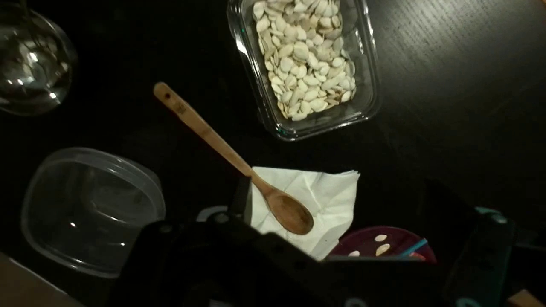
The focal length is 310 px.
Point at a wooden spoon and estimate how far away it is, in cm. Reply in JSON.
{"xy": [291, 212], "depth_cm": 46.9}
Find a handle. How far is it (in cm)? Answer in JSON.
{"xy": [164, 93], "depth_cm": 41.8}
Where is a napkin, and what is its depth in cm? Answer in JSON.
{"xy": [325, 191], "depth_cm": 45.1}
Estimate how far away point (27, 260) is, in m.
0.505
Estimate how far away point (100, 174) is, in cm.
45.2
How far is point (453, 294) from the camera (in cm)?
7.1
